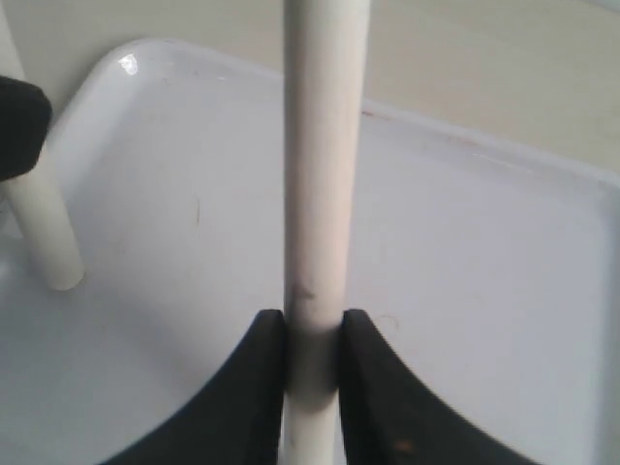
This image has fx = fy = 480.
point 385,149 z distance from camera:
9.0 in
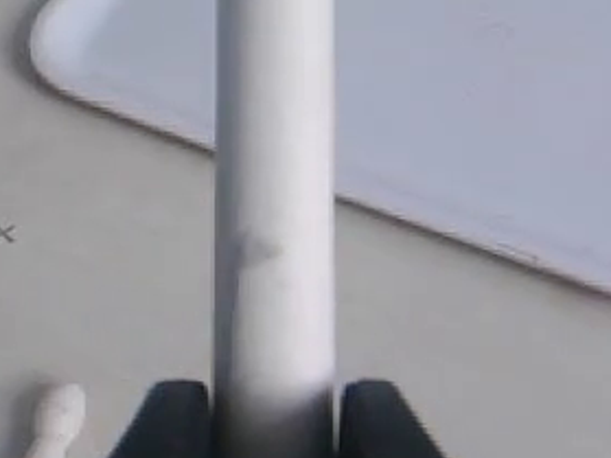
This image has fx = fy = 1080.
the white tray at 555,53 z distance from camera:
16.2 in
